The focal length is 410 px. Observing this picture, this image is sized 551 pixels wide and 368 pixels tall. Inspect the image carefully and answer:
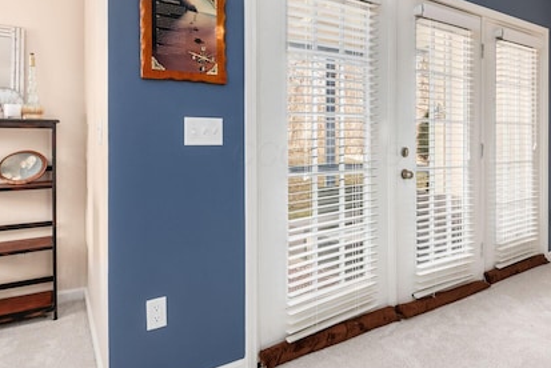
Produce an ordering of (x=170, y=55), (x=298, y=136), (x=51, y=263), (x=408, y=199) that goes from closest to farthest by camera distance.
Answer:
(x=170, y=55), (x=298, y=136), (x=408, y=199), (x=51, y=263)

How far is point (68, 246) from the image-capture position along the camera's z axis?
303 centimetres

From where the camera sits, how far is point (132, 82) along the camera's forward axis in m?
1.69

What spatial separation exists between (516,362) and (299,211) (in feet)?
4.27

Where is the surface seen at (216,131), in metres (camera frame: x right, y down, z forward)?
(-0.26, -0.24, 1.87)

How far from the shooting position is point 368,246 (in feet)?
7.80

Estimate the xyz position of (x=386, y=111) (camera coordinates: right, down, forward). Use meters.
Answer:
(0.67, -0.44, 2.37)

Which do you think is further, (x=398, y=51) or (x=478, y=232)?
(x=478, y=232)

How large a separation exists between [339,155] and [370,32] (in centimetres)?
76

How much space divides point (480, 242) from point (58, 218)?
303cm

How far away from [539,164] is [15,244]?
4082 mm

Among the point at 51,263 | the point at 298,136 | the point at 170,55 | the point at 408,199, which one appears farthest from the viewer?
the point at 51,263

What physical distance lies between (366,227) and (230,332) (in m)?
0.93

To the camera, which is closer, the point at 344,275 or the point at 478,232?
the point at 344,275

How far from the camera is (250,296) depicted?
2.01 meters

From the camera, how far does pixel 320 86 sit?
2.11 metres

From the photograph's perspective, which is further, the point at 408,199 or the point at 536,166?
the point at 536,166

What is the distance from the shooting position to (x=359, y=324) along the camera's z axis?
231cm

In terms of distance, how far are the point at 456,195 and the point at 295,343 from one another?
59.9 inches

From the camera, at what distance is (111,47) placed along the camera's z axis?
1648mm

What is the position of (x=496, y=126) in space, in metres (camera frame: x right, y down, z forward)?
(1.76, -0.46, 3.03)

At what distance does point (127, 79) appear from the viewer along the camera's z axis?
1.68 meters

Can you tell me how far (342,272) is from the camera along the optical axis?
230cm
